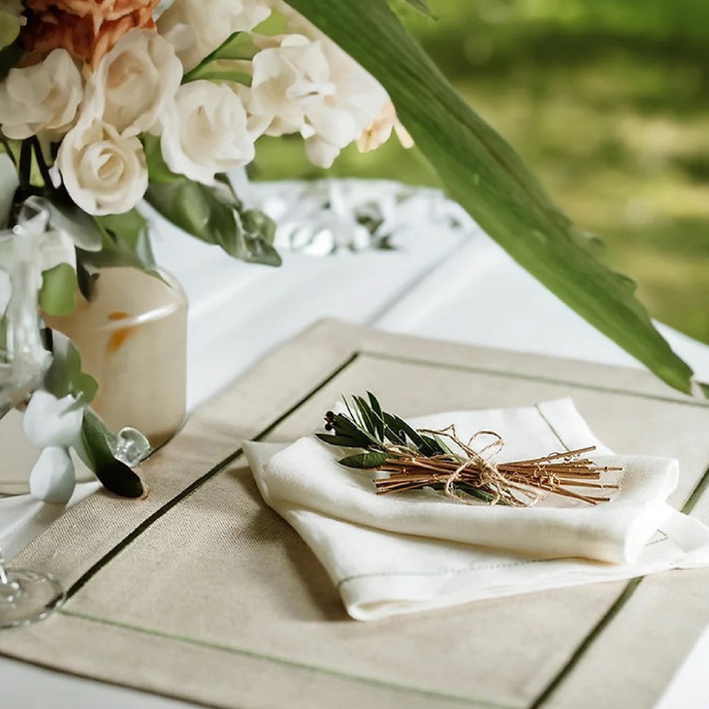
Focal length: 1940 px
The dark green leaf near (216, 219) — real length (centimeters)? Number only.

9.6

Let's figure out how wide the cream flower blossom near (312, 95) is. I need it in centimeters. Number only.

8.0

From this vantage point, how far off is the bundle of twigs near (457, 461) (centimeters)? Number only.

120.1

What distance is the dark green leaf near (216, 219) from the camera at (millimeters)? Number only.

1266

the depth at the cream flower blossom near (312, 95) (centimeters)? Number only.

119.3

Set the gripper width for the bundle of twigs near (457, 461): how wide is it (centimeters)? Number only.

4.2

